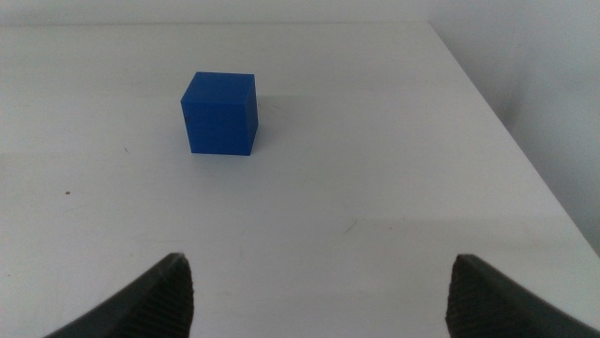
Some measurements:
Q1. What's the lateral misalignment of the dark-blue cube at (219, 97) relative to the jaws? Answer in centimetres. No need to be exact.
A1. Approximately 7 cm left.

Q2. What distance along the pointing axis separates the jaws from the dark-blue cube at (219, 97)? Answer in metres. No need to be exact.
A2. 0.24 m along the approach axis.

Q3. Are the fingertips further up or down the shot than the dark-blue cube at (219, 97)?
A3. The fingertips are further down in the shot.

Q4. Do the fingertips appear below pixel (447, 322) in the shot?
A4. No.

